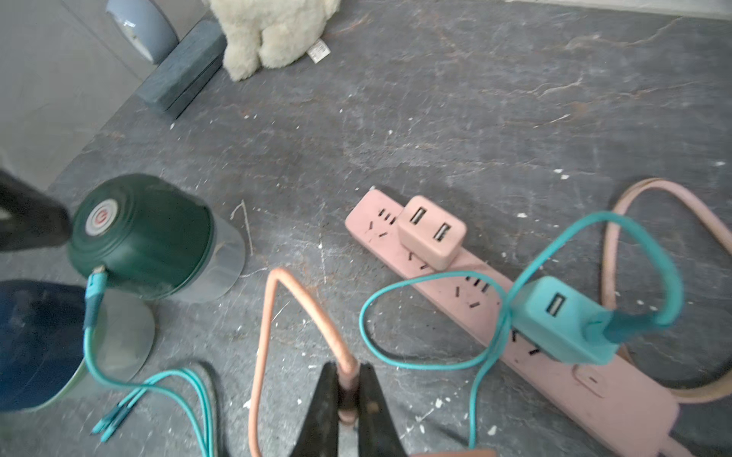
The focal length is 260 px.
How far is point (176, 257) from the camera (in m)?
0.19
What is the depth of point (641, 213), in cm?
20.7
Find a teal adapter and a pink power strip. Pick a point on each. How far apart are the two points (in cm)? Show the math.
Teal adapter: pixel (555, 313), depth ≈ 13.4 cm
Pink power strip: pixel (611, 398), depth ≈ 15.1 cm
Gap across the image ≈ 7.0 cm
Depth gap = 15.1 − 13.4 = 1.7 cm
Distance = √(gap across the image² + depth gap²) = √(7.0² + 1.7²) = 7.2 cm
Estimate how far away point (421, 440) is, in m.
0.19
